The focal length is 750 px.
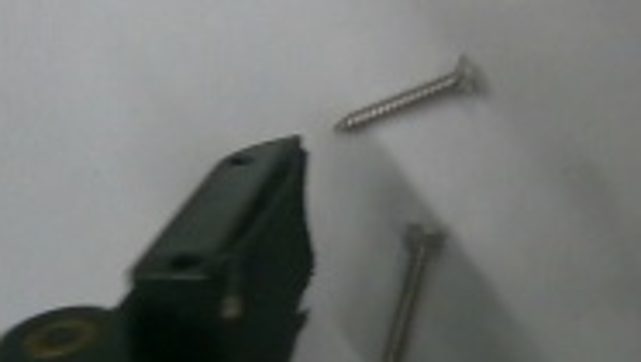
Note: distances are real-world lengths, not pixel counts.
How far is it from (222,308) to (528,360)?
0.225 feet

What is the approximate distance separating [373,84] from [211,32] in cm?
3.0

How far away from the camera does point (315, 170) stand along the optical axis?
0.13 metres

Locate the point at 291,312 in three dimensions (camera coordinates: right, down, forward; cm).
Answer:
(-0.3, 1.6, 9.2)

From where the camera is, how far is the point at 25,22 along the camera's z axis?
14.2 cm

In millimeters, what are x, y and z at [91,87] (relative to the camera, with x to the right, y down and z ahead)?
(-39, -16, 138)

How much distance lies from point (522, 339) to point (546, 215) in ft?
0.07

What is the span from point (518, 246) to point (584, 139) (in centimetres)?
2.1

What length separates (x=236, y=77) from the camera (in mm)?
134

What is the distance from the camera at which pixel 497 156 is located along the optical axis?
12.4cm

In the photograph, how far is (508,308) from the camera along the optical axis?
0.12 meters

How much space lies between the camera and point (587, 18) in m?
0.12

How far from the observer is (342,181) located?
0.421 feet

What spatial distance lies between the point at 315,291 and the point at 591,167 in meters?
0.05

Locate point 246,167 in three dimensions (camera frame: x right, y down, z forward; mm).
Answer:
(-8, -2, 90)

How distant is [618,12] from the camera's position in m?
0.12

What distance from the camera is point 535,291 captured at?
12.0 centimetres
